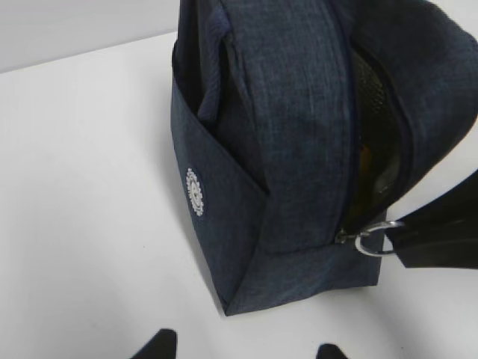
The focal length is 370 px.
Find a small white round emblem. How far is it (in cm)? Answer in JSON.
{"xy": [195, 191], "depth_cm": 25.3}
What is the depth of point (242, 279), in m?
0.22
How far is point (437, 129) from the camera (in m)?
0.16
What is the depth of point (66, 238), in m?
0.29
